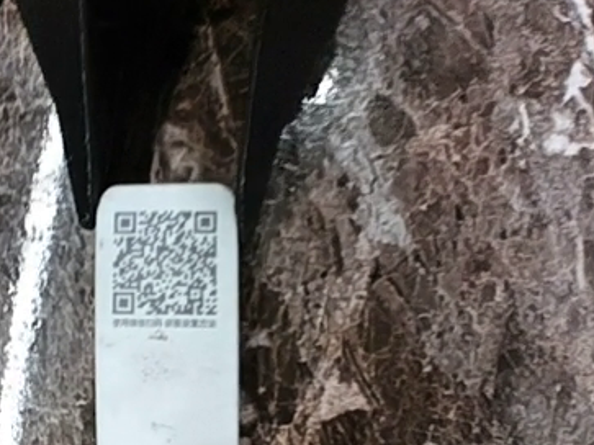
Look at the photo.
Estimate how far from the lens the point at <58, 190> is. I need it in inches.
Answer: I'd say 5.9 in.
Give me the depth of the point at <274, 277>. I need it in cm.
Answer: Roughly 15.8 cm.
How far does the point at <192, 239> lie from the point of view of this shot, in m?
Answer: 0.133 m from the camera.
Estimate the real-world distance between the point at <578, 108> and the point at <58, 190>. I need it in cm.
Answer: I'd say 18.0 cm.
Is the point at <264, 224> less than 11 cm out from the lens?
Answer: nope
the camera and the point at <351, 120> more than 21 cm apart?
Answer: nope
